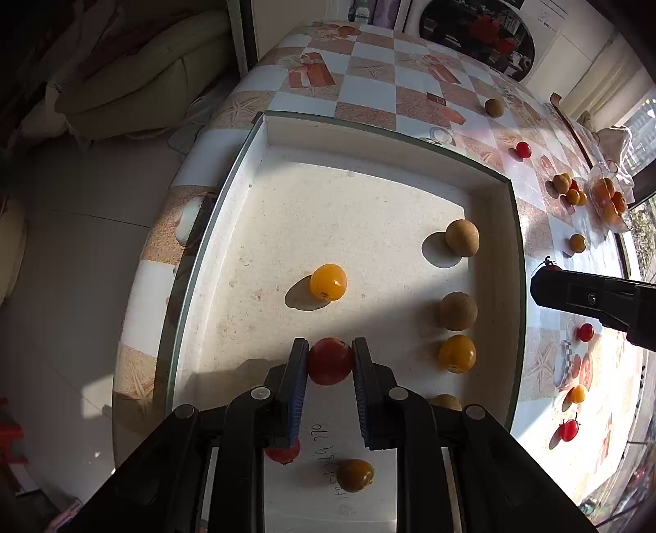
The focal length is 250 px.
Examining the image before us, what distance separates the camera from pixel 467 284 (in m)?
0.170

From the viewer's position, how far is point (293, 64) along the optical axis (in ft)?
0.738

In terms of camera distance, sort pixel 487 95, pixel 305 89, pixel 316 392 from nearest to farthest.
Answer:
pixel 316 392
pixel 305 89
pixel 487 95

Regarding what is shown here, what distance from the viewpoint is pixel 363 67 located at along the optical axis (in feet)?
0.786

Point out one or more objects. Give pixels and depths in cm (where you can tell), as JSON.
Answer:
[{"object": "white tray", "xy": [369, 196], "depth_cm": 18.1}, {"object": "small red tomato", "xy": [283, 451]}, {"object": "sofa", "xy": [135, 78]}]

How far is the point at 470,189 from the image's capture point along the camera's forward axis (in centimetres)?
18.9

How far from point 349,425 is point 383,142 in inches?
7.88

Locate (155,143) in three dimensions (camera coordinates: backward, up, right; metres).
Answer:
(-0.855, 0.643, -0.824)

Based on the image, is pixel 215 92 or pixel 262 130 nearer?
pixel 262 130

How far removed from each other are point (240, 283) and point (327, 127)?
13.0 centimetres

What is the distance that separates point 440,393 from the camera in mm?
148

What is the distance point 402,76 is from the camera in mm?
241

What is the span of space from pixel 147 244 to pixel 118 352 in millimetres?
88

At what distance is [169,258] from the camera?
0.157 metres

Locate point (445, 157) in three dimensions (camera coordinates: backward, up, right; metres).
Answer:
(-0.168, 0.096, 0.091)

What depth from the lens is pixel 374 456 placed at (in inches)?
5.30

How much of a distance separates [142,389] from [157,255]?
100mm

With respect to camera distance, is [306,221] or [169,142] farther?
[169,142]
